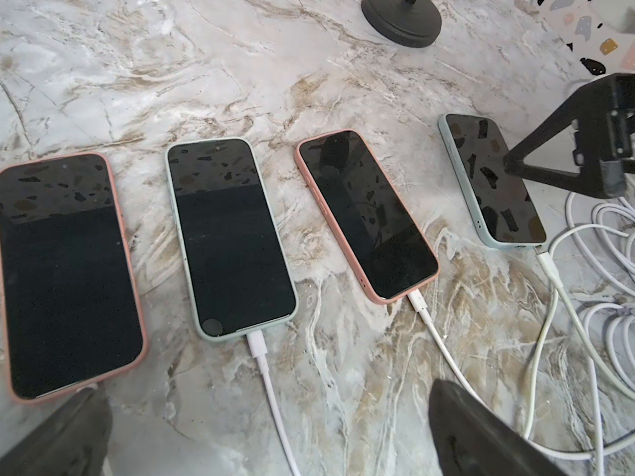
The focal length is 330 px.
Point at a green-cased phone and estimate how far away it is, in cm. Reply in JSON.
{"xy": [231, 237], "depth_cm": 24.5}
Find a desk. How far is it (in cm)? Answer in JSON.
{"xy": [159, 32], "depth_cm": 33.5}
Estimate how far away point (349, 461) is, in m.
0.21
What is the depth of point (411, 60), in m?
0.42
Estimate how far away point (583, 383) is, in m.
0.27
